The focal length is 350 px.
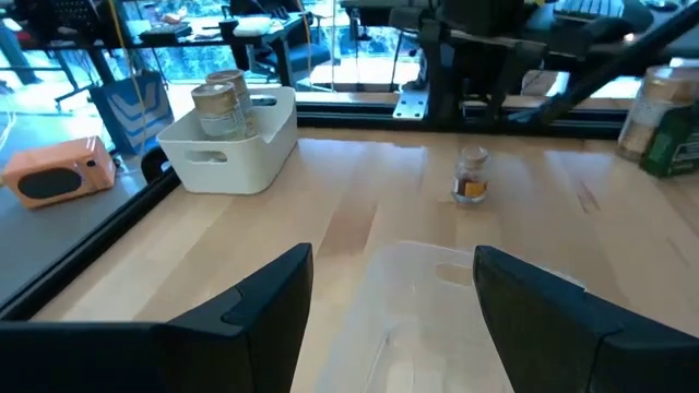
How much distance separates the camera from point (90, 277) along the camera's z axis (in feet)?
1.20

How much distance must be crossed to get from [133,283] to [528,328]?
38.4 centimetres

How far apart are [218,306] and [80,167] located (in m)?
2.58

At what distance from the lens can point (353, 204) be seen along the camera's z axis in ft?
1.44

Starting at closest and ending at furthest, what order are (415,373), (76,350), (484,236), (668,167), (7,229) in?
(76,350), (415,373), (484,236), (668,167), (7,229)

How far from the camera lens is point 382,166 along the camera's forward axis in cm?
50.5

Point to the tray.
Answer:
(437,285)

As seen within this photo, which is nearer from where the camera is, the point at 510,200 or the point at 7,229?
the point at 510,200

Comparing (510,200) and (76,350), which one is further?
(510,200)

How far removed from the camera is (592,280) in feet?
1.05

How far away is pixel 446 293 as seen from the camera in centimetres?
31.3

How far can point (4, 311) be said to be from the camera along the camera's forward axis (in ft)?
1.03

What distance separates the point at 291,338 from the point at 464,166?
36.7 cm

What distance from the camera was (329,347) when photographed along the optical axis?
0.28m

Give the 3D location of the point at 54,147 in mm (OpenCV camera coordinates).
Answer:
(-1874, -329, 2193)

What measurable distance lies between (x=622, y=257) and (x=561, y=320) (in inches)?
13.88

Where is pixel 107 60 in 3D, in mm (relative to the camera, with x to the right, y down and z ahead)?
(-1776, -1013, 2532)

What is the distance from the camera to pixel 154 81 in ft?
8.82
